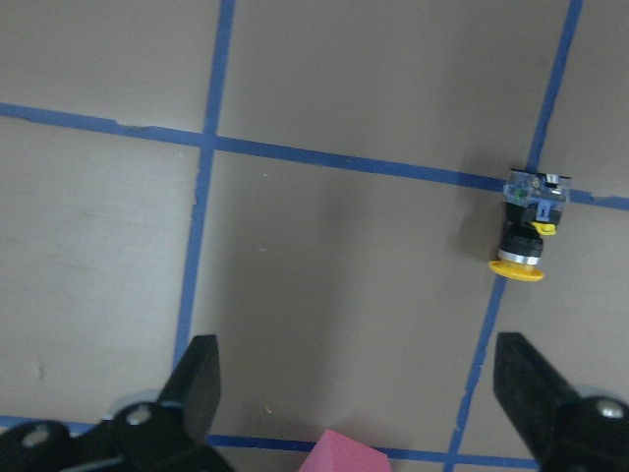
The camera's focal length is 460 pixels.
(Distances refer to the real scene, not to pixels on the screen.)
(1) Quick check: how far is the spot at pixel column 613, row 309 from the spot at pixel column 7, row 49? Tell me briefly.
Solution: roughly 491 millimeters
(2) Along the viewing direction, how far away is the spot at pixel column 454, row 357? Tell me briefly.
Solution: Looks like 376 millimeters.
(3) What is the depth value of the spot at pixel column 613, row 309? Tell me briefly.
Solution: Its depth is about 378 millimeters.
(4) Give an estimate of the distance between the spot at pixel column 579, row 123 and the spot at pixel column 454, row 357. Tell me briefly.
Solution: That's roughly 204 millimeters.
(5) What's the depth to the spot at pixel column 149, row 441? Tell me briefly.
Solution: About 91 millimeters.
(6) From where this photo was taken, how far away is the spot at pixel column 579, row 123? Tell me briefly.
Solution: It's 342 millimeters away.
